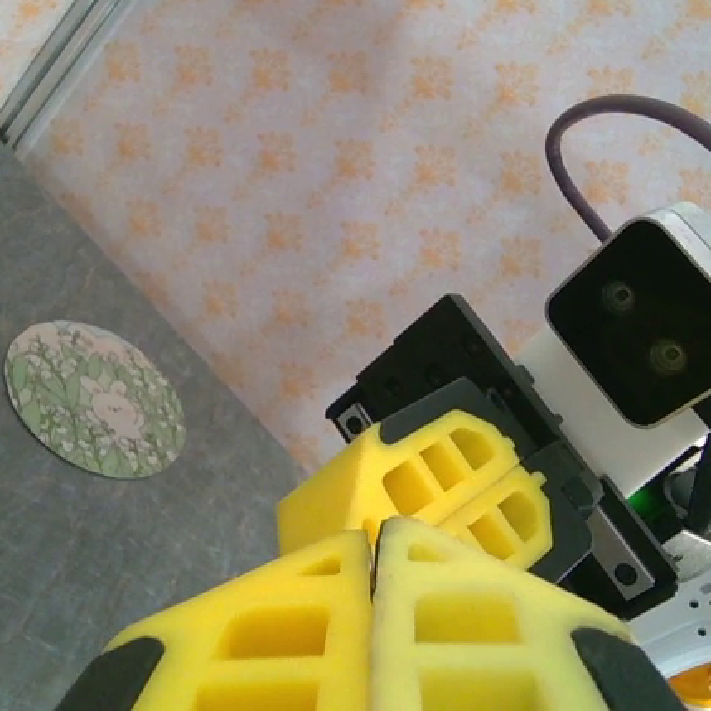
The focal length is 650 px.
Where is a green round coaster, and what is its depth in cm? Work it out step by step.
Location: (87, 391)
Endpoints: (25, 331), (162, 468)
Apparent size = sqrt((162 - 25)^2 + (468 - 331)^2) = 194 px
Real size ≈ 17.6 cm
Depth = focal length * real size / apparent size = 650 * 17.6 / 194 = 59.0 cm
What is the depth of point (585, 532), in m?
0.15
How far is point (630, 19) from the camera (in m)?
0.66
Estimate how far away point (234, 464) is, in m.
0.68
